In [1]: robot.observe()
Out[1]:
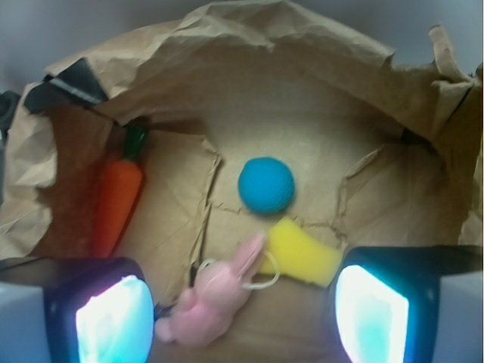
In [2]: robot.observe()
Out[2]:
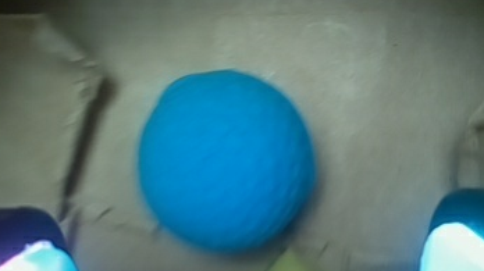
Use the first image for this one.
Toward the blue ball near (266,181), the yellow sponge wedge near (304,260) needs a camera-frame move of 2.5 cm to the left, 5.3 cm up and 0.7 cm forward.
